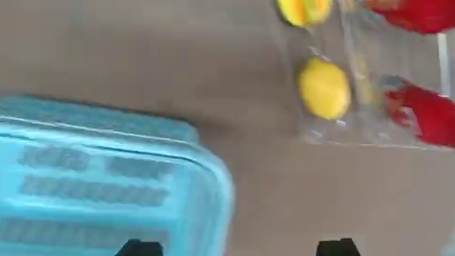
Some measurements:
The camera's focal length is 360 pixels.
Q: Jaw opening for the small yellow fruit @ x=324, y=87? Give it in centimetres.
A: 7.9 centimetres
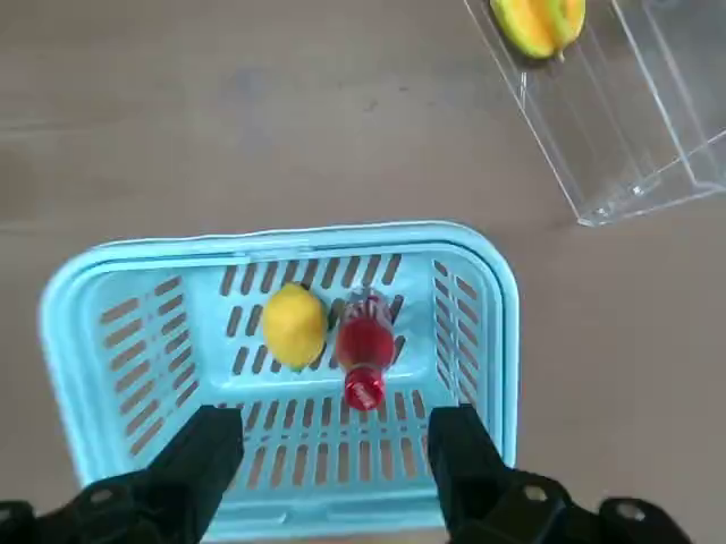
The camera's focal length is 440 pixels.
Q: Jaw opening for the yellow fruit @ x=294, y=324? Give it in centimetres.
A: 7.6 centimetres
